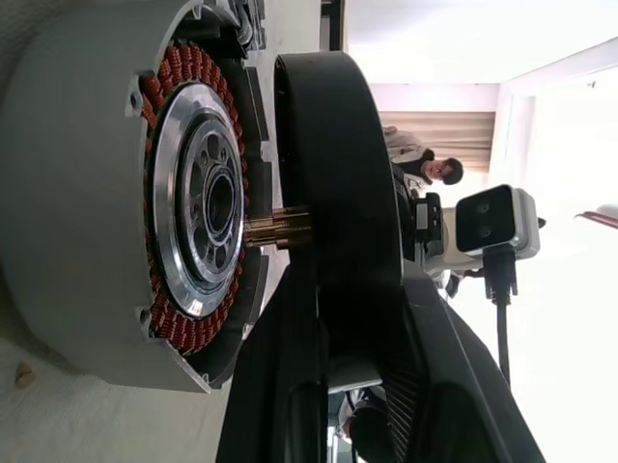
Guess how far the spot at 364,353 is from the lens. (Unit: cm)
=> roughly 7.3 cm
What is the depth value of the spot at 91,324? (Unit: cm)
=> roughly 7.2 cm
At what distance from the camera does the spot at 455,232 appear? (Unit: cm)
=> roughly 25.5 cm
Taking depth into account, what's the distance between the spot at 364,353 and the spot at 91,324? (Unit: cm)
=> roughly 5.2 cm
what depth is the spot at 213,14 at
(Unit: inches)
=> roughly 3.6 in
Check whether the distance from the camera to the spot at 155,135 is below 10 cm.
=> yes
